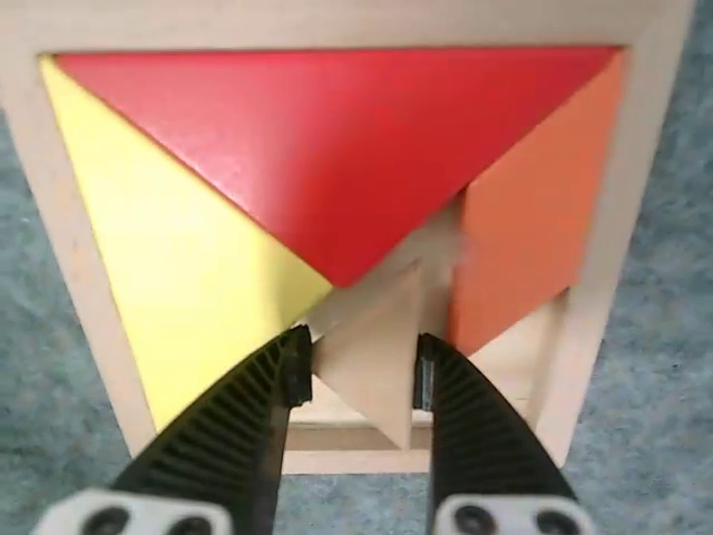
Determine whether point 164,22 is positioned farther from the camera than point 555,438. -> nope
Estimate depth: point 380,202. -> ~10.7 cm
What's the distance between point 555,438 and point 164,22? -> ~14.0 cm
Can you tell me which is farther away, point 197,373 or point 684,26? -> point 197,373
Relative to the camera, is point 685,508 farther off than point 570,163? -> yep
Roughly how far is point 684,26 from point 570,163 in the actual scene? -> ~3.2 cm
